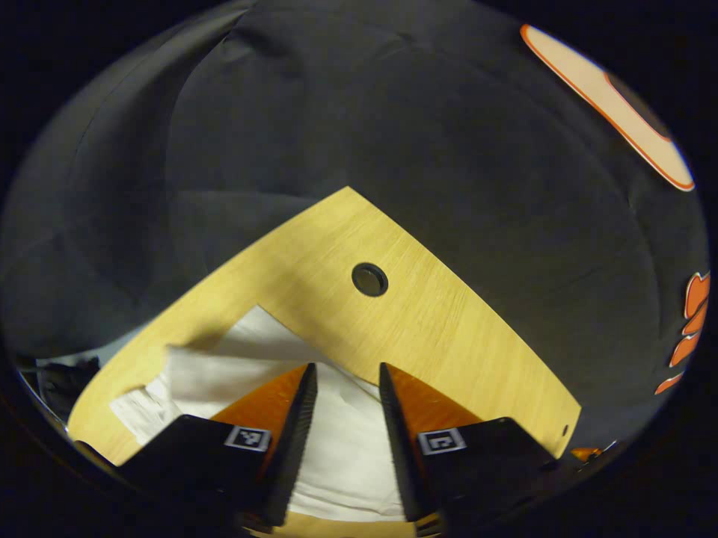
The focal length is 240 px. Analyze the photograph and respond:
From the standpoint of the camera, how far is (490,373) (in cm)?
36.8

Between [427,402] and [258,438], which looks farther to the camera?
[427,402]

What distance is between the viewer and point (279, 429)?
0.066m

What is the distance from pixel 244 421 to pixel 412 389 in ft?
0.265

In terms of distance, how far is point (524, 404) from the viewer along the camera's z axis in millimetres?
350

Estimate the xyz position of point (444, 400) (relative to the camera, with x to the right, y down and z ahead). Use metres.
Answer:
(0.041, 0.069, 0.091)

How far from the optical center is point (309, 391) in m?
0.108

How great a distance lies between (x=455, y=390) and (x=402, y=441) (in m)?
0.341

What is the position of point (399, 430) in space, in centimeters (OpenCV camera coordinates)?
(1.6, 7.1, 7.2)

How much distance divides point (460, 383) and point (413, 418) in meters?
0.338

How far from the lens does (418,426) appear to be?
0.072 metres

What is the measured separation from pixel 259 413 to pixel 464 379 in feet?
1.252

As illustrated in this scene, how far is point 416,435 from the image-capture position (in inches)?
2.50

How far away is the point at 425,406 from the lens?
0.088 meters

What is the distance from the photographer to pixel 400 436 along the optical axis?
0.068 metres

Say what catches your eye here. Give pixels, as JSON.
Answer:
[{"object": "trousers", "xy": [202, 373]}]
